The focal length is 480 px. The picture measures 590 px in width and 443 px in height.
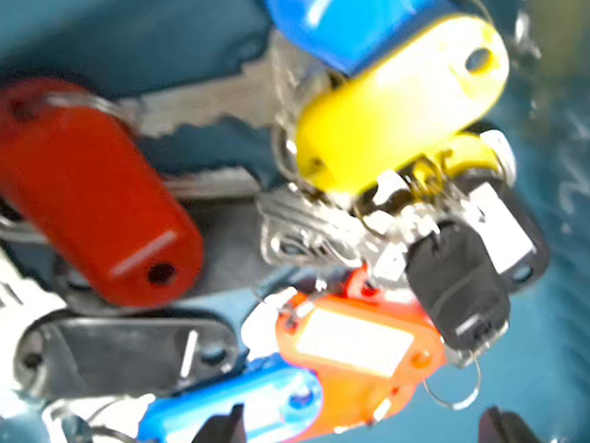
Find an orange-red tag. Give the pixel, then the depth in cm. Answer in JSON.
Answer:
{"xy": [360, 345], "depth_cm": 13.5}

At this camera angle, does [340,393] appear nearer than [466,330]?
No

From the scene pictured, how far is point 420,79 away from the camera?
88 millimetres

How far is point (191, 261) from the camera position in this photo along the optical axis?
4.11 inches

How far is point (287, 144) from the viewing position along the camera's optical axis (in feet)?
0.339

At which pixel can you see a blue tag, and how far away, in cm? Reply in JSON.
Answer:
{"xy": [271, 399], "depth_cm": 13.8}

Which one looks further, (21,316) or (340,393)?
(340,393)

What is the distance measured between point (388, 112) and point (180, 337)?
6.8cm

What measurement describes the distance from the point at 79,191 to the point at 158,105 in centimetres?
2.1

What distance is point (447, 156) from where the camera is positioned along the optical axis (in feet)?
0.375

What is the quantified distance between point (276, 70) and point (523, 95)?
63mm

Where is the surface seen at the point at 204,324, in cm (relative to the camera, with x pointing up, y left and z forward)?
(-2.2, 2.0, 11.9)

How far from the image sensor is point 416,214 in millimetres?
115

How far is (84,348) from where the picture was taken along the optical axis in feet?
0.379

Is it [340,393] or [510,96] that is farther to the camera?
[340,393]

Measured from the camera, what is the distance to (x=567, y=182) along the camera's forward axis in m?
0.120

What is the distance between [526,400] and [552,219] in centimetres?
7.7

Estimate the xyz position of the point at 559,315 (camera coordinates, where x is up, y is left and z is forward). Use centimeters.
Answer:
(-2.9, -9.0, 15.8)

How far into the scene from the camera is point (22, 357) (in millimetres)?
114
